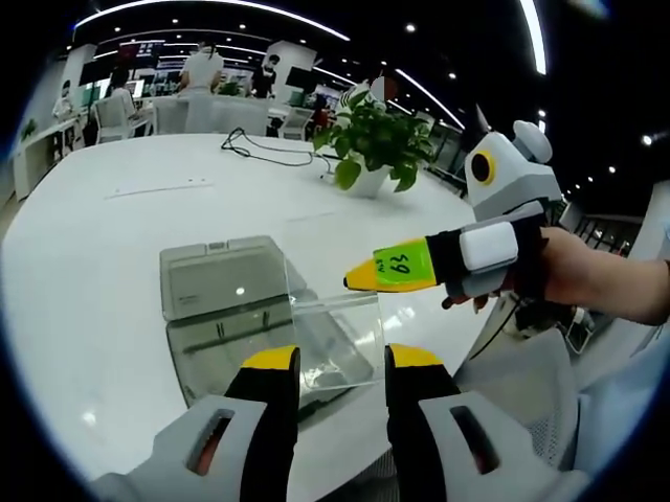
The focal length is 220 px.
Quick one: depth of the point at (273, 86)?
About 2830 millimeters
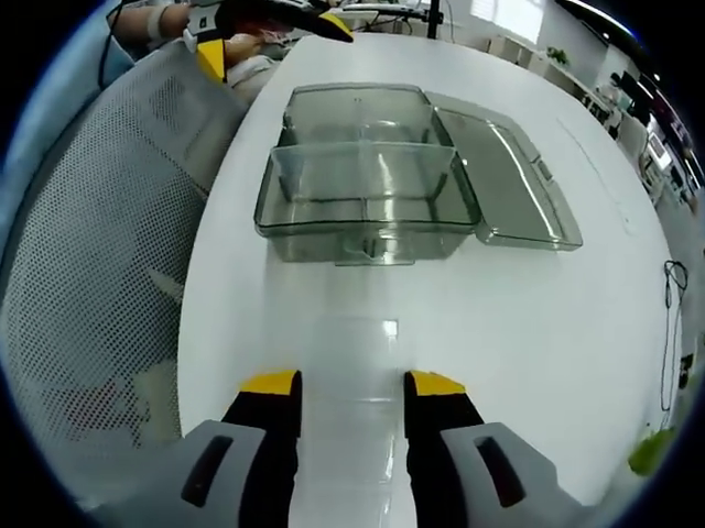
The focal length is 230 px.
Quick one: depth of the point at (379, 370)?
About 123 millimeters
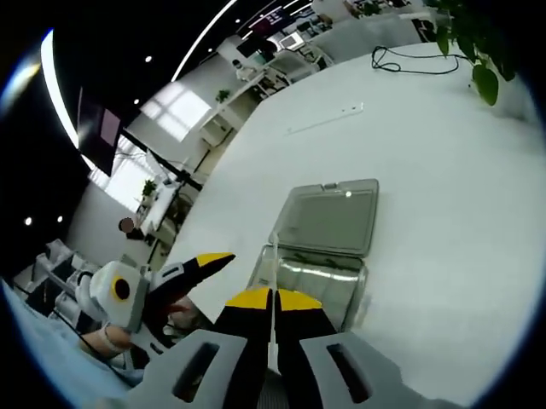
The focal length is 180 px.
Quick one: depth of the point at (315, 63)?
About 1453 millimeters
